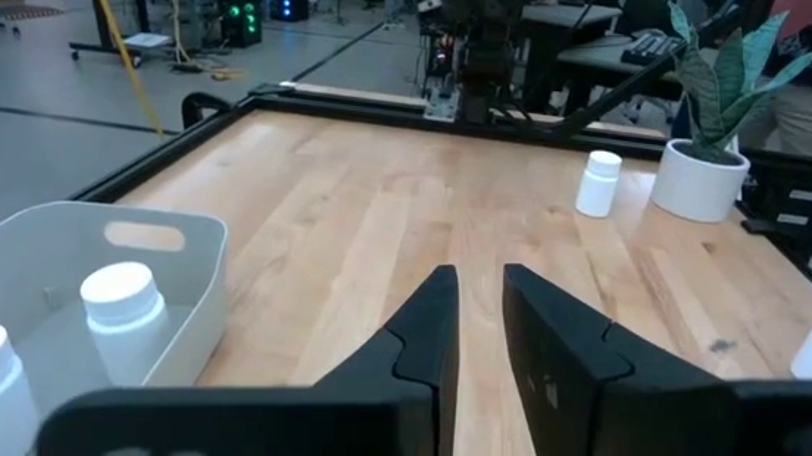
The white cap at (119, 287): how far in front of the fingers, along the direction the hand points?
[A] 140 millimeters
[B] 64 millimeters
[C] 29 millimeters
A
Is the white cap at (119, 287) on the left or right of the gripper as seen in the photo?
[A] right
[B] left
B
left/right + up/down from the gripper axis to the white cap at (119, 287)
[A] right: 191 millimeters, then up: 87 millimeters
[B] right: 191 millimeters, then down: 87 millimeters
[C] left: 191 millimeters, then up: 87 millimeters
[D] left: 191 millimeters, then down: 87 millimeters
D
